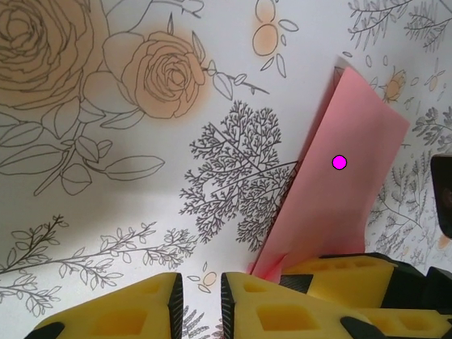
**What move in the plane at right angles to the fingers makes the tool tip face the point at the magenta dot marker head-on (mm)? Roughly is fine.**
Go 75 mm to the right and 2 mm up.

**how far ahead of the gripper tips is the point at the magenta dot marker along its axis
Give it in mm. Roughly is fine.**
84 mm ahead.

